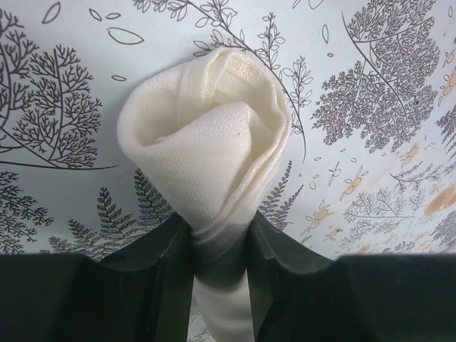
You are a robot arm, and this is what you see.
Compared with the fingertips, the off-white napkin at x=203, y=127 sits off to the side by 0.5 centimeters left.
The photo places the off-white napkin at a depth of 9.6 centimeters.
